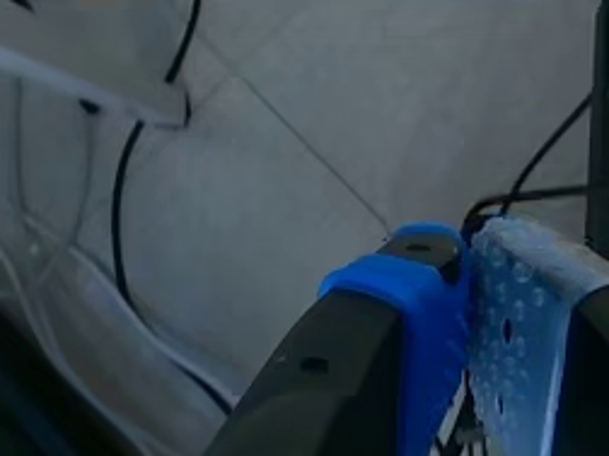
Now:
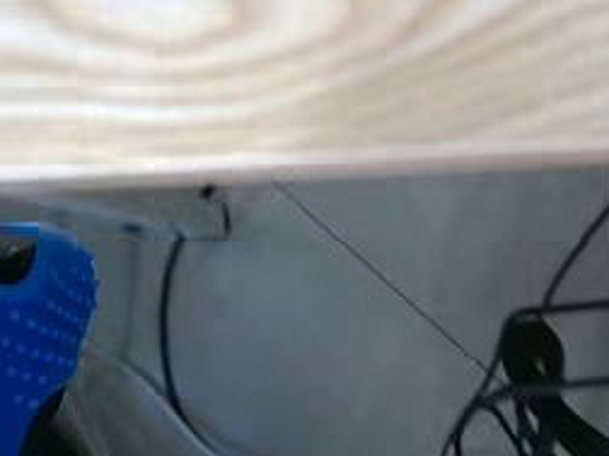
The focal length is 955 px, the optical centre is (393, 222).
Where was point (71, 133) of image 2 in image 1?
out of view
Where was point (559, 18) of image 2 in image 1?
out of view
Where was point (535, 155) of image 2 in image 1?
out of view
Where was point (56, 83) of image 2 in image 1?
out of view
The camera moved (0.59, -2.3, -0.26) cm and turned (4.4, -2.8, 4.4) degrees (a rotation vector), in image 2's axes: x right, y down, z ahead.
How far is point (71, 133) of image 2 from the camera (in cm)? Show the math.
Same point in image 1: out of view, so can't triangulate
Depth ≈ 16.7 cm
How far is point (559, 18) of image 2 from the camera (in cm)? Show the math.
Same point in image 1: out of view, so can't triangulate
Depth ≈ 15.6 cm
